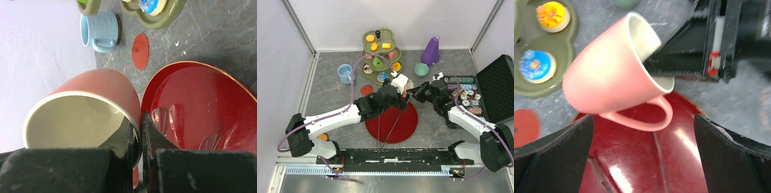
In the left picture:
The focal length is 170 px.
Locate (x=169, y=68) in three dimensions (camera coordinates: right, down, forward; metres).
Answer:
(0.074, -0.050, 0.306)

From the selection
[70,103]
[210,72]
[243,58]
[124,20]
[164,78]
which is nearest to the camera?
[70,103]

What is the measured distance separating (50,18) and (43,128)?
74.7 cm

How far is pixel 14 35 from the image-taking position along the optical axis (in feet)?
2.267

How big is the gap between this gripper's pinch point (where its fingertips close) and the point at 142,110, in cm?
25.5

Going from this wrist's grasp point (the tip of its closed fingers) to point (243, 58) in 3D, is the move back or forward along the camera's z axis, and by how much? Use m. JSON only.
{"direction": "forward", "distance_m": 0.057}

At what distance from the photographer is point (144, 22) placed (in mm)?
362

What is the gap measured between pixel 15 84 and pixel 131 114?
72.9 cm

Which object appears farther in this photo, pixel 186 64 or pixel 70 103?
pixel 186 64

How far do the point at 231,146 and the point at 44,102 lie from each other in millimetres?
241

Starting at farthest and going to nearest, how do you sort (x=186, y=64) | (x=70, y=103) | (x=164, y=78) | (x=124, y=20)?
(x=124, y=20) > (x=164, y=78) > (x=186, y=64) > (x=70, y=103)

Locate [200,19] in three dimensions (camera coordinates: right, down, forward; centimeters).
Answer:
(11.0, -11.7, 25.6)

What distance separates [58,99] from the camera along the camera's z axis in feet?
0.468

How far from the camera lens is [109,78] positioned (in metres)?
0.134

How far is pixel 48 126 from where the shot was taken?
0.467 ft

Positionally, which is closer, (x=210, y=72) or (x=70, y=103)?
(x=70, y=103)

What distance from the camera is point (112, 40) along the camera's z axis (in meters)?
0.493

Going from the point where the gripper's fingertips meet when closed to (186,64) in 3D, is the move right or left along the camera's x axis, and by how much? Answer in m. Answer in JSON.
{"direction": "right", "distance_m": 0.082}

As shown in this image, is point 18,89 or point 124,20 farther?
point 18,89

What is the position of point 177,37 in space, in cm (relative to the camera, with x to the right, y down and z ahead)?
(8.8, -10.5, 30.5)

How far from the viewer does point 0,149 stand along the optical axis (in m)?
0.678

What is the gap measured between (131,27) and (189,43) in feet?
0.683

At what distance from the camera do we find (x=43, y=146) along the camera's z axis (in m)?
0.138

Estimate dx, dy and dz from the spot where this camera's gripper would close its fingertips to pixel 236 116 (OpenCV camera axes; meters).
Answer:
(0.135, 0.009, 0.072)

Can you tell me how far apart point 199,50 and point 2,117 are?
72.9 centimetres

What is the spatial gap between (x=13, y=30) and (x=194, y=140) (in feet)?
2.473

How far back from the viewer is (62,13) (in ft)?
2.502
